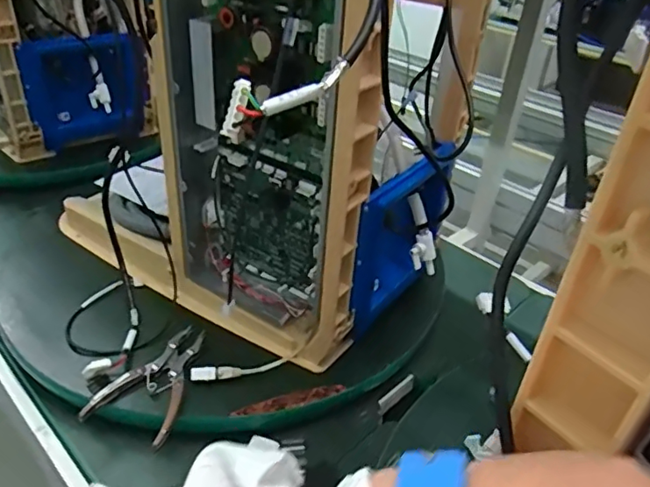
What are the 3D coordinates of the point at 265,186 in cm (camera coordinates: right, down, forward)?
(-7.5, -7.2, 68.9)

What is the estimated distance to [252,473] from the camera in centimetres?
24.1

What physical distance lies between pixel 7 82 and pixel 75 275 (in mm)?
468

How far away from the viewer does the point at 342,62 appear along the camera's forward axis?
411 millimetres

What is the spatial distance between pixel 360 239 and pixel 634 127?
1.478ft

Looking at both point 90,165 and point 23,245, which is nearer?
point 23,245

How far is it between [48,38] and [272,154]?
70.4cm

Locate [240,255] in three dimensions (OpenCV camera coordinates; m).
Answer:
(-0.120, 0.017, 0.780)

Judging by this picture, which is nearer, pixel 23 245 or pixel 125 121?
pixel 23 245

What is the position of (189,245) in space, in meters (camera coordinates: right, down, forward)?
(-0.194, 0.003, 0.780)

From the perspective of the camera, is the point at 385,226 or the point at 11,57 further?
the point at 11,57

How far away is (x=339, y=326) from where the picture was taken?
69.3 cm

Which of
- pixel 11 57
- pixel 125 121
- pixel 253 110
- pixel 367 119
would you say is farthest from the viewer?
pixel 125 121

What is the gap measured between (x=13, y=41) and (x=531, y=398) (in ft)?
3.70

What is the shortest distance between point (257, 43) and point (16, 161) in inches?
31.56

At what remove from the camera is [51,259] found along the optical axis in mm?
873

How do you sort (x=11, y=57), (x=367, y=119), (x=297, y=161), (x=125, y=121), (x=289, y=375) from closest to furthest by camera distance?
(x=367, y=119)
(x=297, y=161)
(x=289, y=375)
(x=11, y=57)
(x=125, y=121)

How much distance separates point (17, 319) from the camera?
787 mm

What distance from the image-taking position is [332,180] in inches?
22.51

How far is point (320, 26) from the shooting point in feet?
1.75

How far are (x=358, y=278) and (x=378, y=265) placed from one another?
4.8cm

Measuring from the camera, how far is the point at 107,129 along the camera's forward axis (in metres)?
1.17

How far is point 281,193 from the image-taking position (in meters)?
0.68
